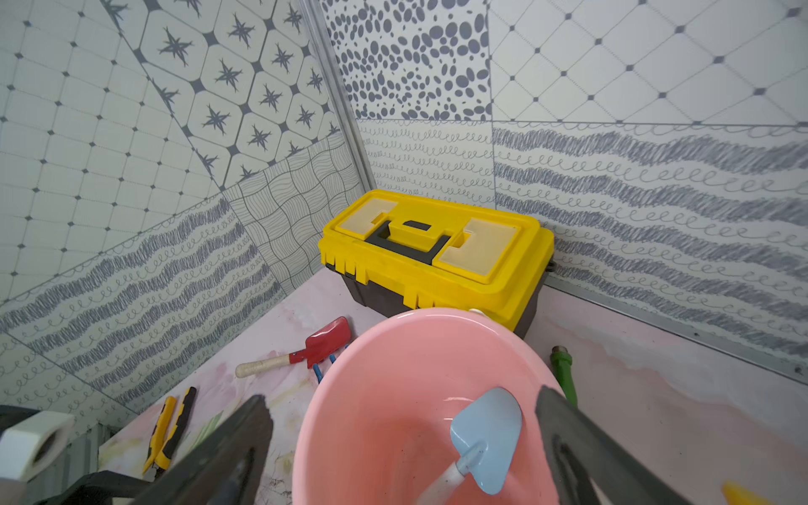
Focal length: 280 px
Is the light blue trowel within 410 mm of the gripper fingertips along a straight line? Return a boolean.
true
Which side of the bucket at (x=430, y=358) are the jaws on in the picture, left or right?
left
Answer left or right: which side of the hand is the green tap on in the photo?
right
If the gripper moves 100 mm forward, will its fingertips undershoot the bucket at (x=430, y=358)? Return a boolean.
true
